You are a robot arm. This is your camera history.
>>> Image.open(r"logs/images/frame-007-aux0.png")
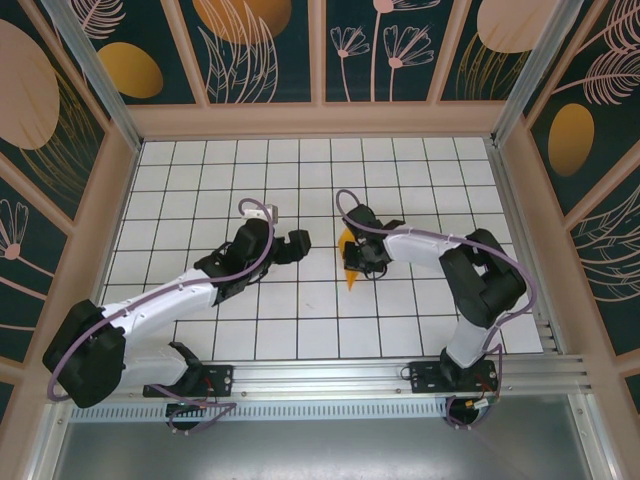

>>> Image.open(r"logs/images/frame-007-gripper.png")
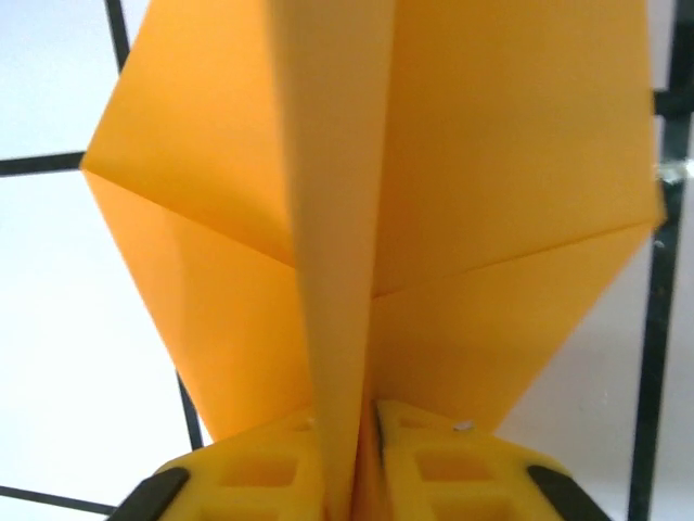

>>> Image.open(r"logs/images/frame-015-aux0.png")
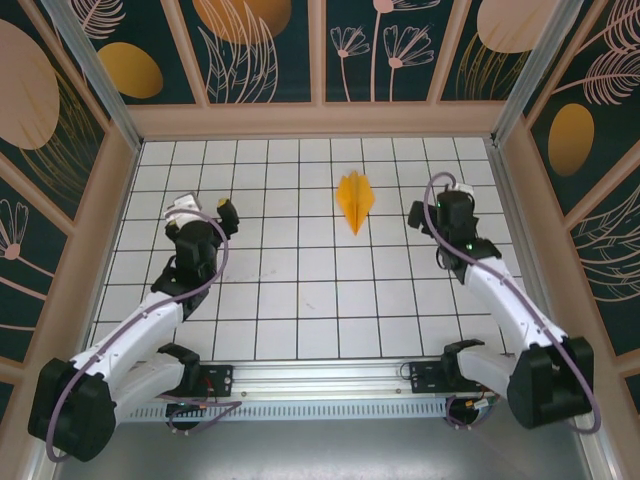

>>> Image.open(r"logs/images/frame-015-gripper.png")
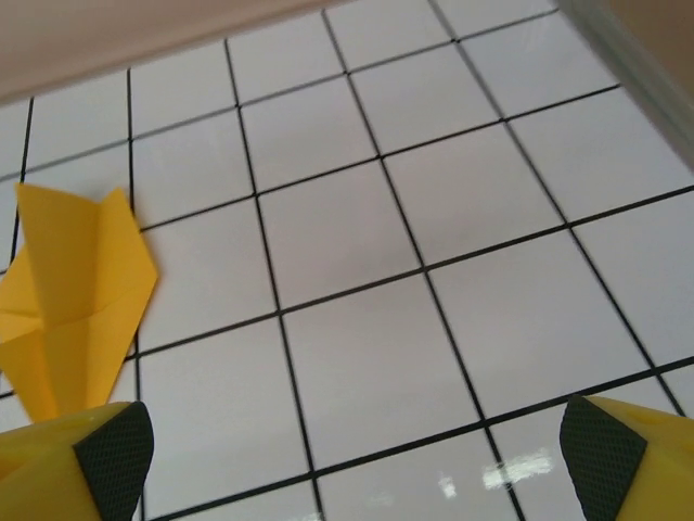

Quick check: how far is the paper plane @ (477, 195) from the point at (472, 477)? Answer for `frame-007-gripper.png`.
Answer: 47 mm
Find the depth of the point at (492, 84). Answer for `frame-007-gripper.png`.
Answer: 72 mm
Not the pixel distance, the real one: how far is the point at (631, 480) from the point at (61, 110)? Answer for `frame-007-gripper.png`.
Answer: 144 mm
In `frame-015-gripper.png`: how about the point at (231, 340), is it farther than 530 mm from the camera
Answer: nope
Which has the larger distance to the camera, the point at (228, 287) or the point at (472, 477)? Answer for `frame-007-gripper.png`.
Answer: the point at (228, 287)
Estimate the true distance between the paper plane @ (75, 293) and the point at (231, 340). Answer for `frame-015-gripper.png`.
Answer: 119 mm
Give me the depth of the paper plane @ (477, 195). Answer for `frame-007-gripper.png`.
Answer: 77 mm
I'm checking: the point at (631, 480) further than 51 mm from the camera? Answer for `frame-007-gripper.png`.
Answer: yep
